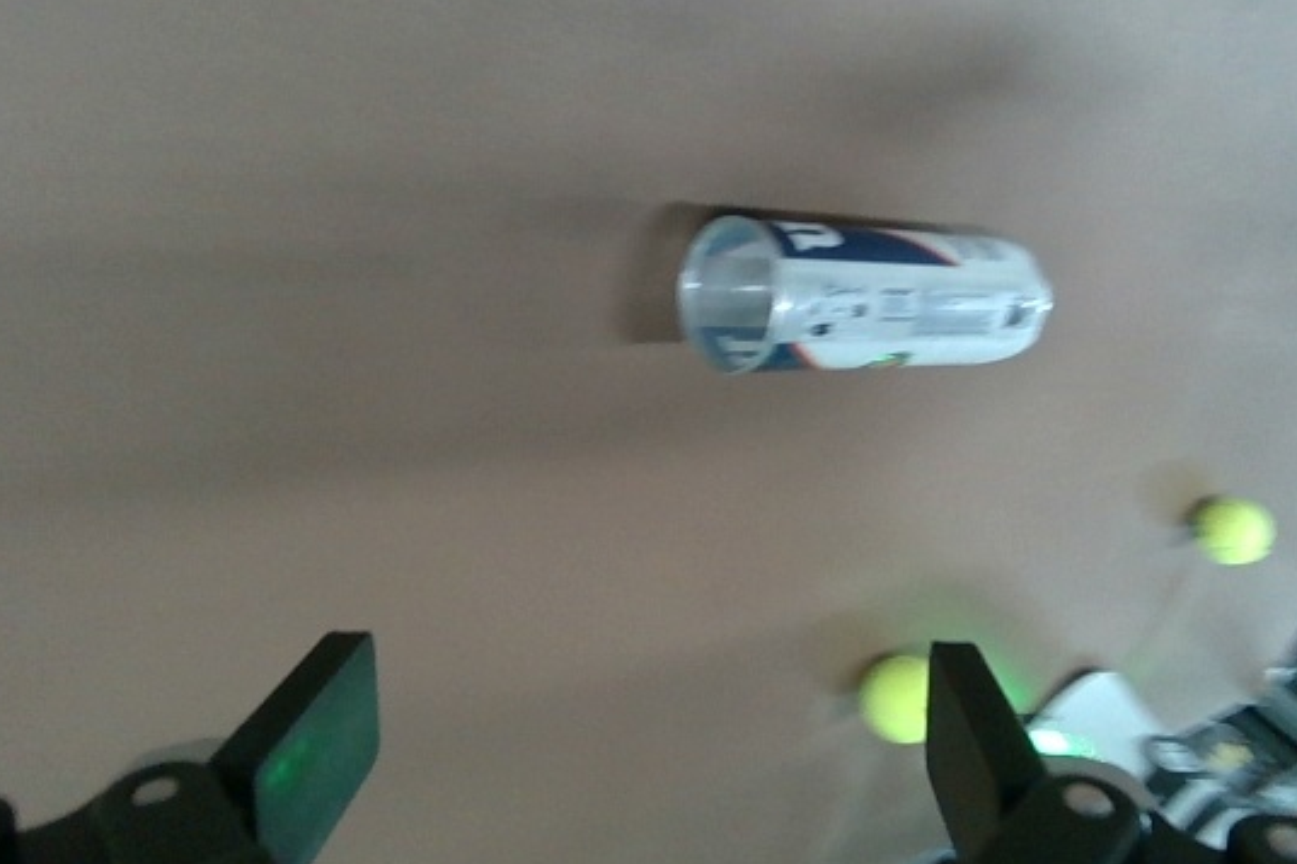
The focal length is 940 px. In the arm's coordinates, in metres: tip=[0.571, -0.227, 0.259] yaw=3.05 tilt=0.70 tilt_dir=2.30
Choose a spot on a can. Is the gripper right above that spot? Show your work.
Can: at (777, 296)
Spot straight below the gripper: (317, 200)
Gap right in the picture ≈ 0.172 m
Gap up in the picture ≈ -0.064 m
Picture right, in the arm's axes = (cos(yaw), sin(yaw)) = (cos(3.05), sin(3.05)) = (-0.996, 0.091)
Picture up, in the arm's axes = (-sin(yaw), cos(yaw)) = (-0.091, -0.996)
Move = gap right × picture right + gap up × picture up = 0.172 × (-0.996, 0.091) + (-0.064) × (-0.091, -0.996) = (-0.165, 0.079) m
Target = tip + move = (0.571, -0.227) + (-0.165, 0.079) = (0.406, -0.148) m
Length of the move = √((-0.165)² + 0.079²) = 0.183 m
Lined up (within 0.02 m)? 0.183 ≥ 0.02, so no
